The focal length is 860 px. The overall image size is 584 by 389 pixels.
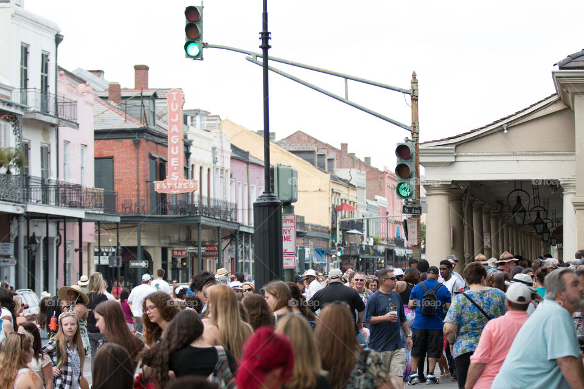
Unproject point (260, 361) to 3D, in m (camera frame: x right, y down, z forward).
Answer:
(-0.14, 0.75, 3.88)

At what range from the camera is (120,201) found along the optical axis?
129 ft

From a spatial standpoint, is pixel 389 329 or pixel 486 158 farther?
pixel 486 158

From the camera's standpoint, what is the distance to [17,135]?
87.7 feet

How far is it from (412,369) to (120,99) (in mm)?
33395

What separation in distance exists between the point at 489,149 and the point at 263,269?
9.10 meters

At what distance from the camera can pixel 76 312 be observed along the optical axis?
33.6ft

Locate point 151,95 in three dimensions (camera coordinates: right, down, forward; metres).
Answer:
(-6.86, -4.84, 42.12)

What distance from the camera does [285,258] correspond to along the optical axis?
1238 centimetres

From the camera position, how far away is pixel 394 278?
11.4 meters

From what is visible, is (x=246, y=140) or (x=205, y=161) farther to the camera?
(x=246, y=140)

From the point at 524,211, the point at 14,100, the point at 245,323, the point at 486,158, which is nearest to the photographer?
the point at 245,323

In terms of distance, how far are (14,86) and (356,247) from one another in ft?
165

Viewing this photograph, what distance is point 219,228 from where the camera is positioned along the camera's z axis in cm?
4175

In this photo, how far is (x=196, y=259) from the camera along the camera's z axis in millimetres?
44000

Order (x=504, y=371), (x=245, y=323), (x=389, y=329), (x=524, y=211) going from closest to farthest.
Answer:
(x=504, y=371), (x=245, y=323), (x=389, y=329), (x=524, y=211)

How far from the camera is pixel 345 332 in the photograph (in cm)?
505

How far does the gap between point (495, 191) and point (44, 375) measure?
22197 millimetres

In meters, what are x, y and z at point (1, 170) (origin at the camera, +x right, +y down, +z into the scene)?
(-9.02, -0.75, 26.73)

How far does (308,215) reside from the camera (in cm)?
6931

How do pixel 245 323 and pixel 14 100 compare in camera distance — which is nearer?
pixel 245 323

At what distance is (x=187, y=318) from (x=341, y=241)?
6696cm

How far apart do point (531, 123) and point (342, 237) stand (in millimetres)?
55708
